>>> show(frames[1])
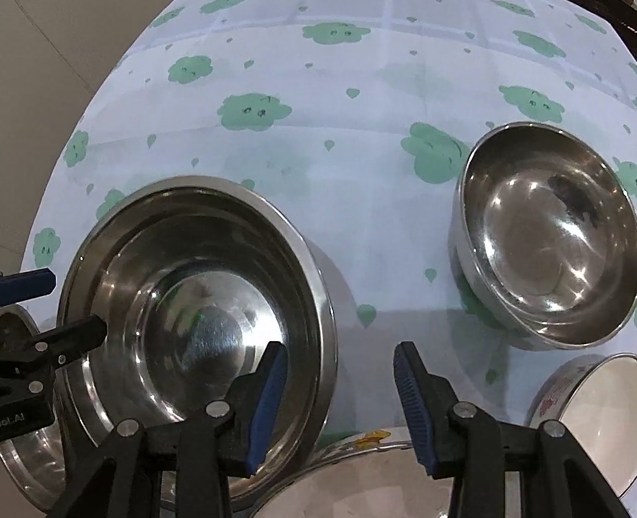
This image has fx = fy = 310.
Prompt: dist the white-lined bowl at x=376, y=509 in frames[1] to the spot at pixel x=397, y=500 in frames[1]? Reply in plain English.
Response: The spot at pixel x=397, y=500 in frames[1] lies at a distance from the white-lined bowl at x=376, y=509 in frames[1] of about 0.015 meters.

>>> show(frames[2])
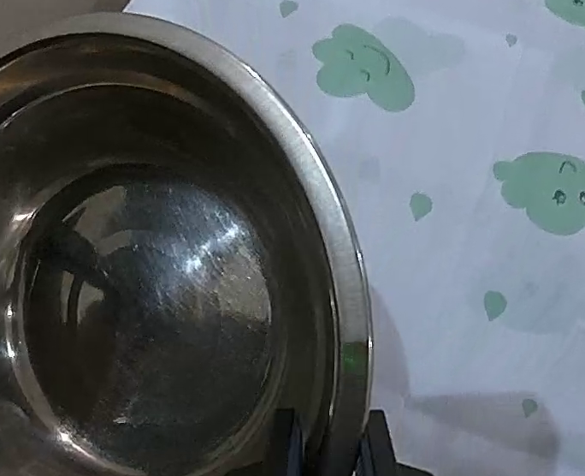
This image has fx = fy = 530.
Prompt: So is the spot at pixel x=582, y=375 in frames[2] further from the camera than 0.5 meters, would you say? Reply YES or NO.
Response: NO

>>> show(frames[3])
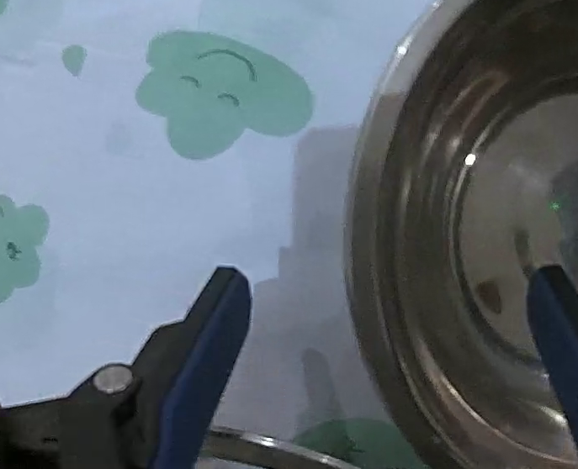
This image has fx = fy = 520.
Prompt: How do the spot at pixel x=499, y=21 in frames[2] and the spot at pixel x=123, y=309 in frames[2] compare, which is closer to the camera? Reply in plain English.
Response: Comparing the spot at pixel x=499, y=21 in frames[2] and the spot at pixel x=123, y=309 in frames[2], the smaller distance from the camera belongs to the spot at pixel x=123, y=309 in frames[2].

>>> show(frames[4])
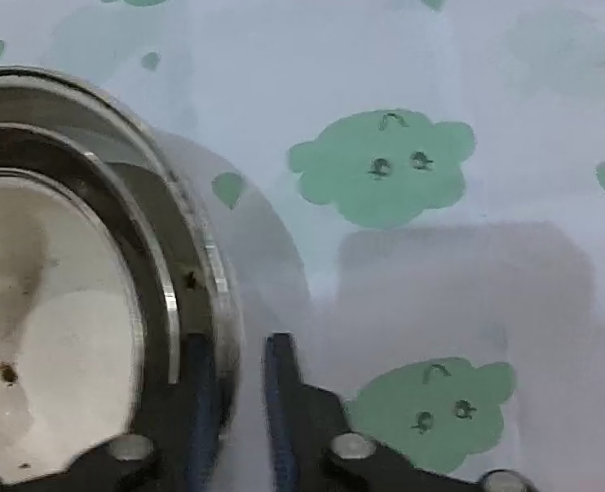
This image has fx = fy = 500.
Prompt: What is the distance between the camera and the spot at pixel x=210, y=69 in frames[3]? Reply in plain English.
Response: The camera depth at the spot at pixel x=210, y=69 in frames[3] is 0.181 meters.

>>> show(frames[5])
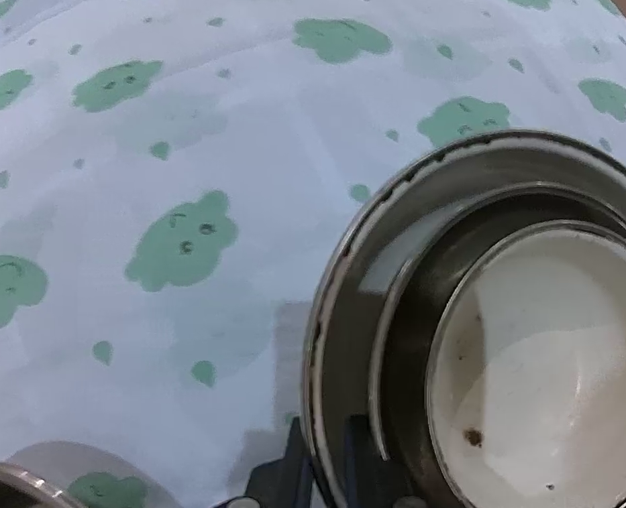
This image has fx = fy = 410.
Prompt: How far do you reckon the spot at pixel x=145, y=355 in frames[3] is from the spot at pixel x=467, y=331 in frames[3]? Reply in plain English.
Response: The 3D distance between the spot at pixel x=145, y=355 in frames[3] and the spot at pixel x=467, y=331 in frames[3] comes to 0.109 meters.

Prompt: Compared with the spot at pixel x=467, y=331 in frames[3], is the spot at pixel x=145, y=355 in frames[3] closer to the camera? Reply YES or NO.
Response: YES

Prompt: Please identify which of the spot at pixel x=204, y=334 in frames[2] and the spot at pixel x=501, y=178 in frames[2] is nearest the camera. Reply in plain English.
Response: Between the spot at pixel x=204, y=334 in frames[2] and the spot at pixel x=501, y=178 in frames[2], the lens is nearest to the spot at pixel x=204, y=334 in frames[2].

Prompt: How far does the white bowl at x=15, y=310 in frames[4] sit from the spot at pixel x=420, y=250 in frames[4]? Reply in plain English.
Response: The estimated distance from the white bowl at x=15, y=310 in frames[4] to the spot at pixel x=420, y=250 in frames[4] is 0.149 meters.

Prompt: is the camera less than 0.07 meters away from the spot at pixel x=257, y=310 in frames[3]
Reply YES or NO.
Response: NO

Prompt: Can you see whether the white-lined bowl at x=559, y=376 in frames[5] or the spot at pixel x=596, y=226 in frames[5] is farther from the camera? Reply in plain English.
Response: Comparing the spot at pixel x=596, y=226 in frames[5] and the white-lined bowl at x=559, y=376 in frames[5], the more distant object is the white-lined bowl at x=559, y=376 in frames[5].

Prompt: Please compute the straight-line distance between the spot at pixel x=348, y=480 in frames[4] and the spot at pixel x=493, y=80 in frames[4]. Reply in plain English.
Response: A string stretched from the spot at pixel x=348, y=480 in frames[4] to the spot at pixel x=493, y=80 in frames[4] would measure 0.164 meters.

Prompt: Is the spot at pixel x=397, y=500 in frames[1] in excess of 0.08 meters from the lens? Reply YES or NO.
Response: YES

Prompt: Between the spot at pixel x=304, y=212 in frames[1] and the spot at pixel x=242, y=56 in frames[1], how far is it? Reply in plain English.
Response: The actual distance between the spot at pixel x=242, y=56 in frames[1] and the spot at pixel x=304, y=212 in frames[1] is close to 0.199 meters.

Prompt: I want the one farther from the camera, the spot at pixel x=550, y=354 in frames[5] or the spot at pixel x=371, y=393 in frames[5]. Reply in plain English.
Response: Ranking the spot at pixel x=550, y=354 in frames[5] and the spot at pixel x=371, y=393 in frames[5] by depth, the farther comes out as the spot at pixel x=550, y=354 in frames[5].

